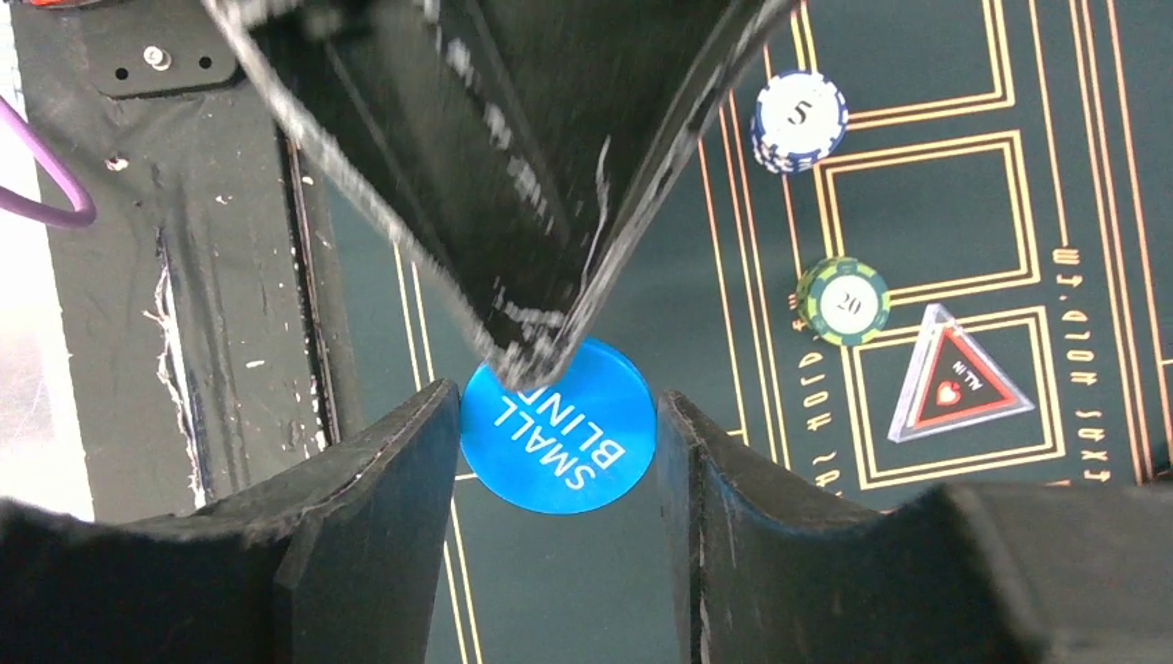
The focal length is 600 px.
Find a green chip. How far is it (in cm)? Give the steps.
Pixel: (844, 300)
Opposite edges: (797, 301), (888, 301)
Size in the image = 888 - 797 = 91 px
Actual size ~ 4.3 cm
Depth = focal length * actual size / size in the image = 600 * 4.3 / 91 = 28.4 cm
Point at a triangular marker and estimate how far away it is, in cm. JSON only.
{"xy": [960, 378], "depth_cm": 29.3}
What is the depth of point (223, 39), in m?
0.287
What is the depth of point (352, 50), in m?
0.078
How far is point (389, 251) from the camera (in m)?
0.296
